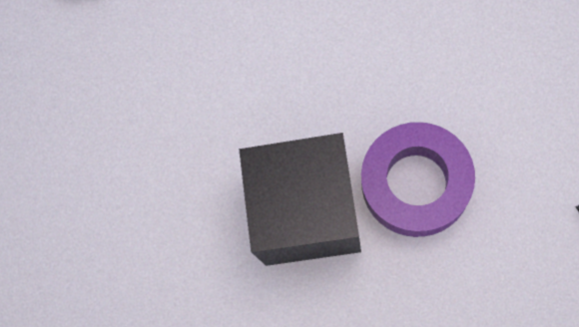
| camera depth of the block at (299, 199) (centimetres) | 38 |
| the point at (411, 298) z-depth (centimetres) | 41 |
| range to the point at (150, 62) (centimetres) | 46 |
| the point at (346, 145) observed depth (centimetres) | 43 |
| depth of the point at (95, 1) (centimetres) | 48 |
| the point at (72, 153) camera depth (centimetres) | 45 |
